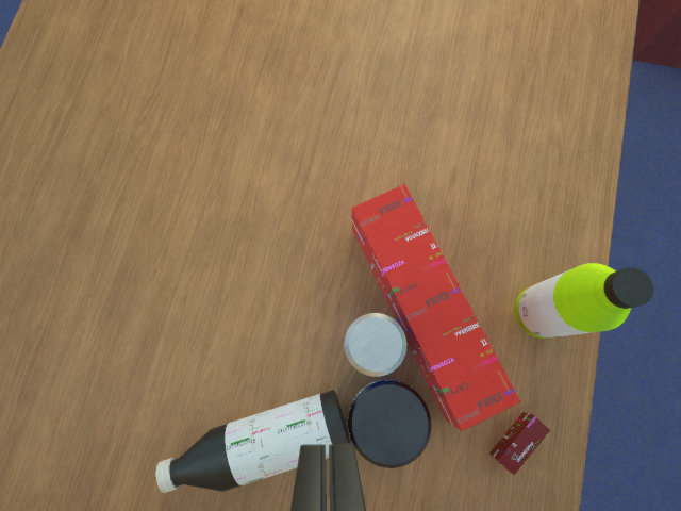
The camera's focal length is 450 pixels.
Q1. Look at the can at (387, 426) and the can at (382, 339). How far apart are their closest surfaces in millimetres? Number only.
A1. 9

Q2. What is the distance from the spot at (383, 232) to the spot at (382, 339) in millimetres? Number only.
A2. 121

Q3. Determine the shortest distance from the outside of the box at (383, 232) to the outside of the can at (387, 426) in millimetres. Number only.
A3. 14

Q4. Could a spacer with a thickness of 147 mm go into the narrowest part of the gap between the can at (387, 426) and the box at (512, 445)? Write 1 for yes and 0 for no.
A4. 0

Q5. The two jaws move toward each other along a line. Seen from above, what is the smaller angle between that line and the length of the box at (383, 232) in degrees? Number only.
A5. 67

